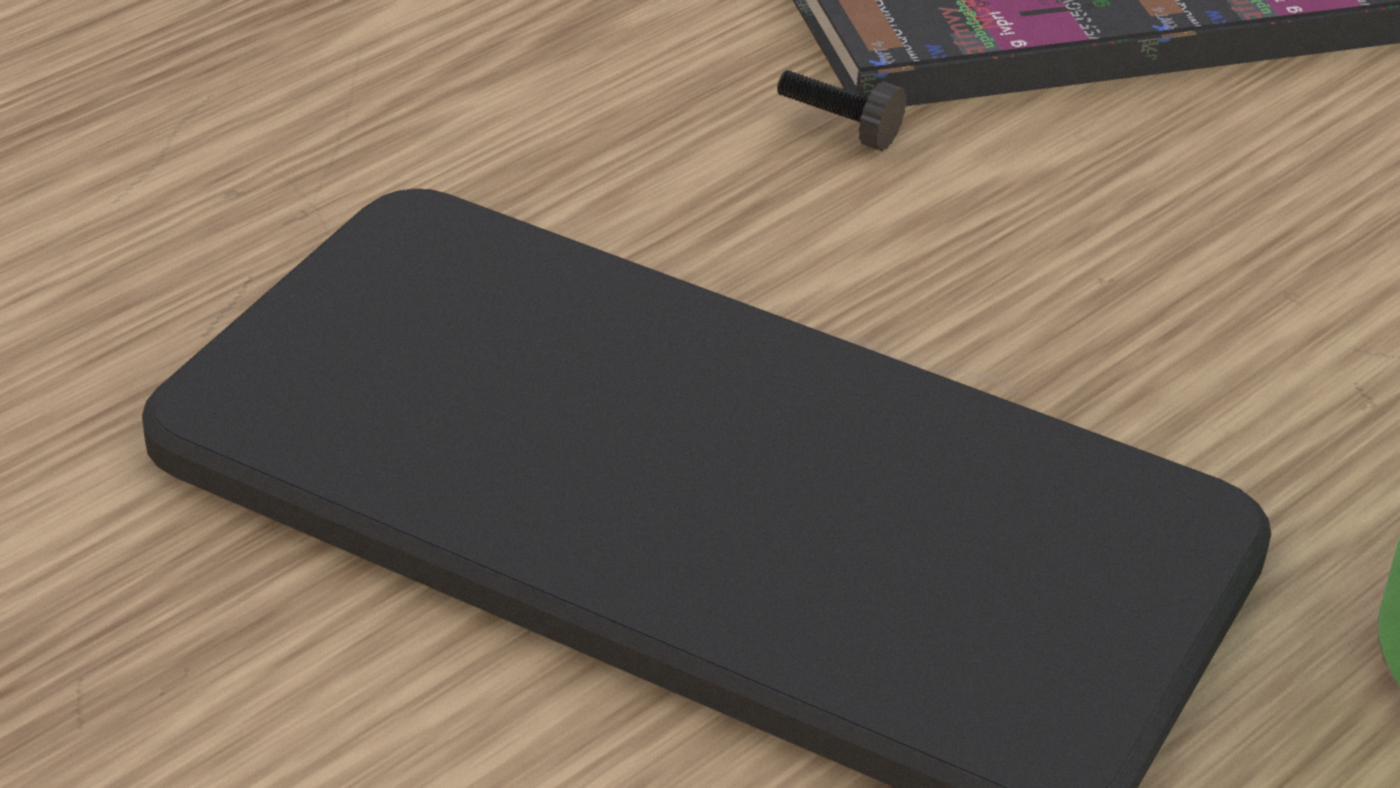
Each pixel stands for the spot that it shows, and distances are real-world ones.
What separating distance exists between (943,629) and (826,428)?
45 millimetres

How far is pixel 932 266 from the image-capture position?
460 millimetres

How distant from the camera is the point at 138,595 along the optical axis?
0.39 metres

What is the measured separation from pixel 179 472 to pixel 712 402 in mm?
82

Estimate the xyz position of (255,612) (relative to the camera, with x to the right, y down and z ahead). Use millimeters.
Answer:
(-64, 32, 389)

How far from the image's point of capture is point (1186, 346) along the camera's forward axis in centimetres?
44.6

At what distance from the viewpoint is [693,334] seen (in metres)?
0.43

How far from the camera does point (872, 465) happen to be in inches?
16.02

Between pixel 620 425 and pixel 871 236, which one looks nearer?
pixel 620 425

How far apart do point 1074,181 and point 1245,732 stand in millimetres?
133

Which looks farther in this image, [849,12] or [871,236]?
[849,12]

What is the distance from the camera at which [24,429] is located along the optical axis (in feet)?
1.37

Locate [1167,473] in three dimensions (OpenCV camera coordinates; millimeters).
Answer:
(71, 12, 408)

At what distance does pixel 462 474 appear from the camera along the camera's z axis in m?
0.40

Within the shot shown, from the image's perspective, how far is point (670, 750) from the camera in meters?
0.37

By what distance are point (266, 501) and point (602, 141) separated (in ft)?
0.38

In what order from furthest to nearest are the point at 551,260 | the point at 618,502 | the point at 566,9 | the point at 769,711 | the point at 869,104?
the point at 566,9 → the point at 869,104 → the point at 551,260 → the point at 618,502 → the point at 769,711
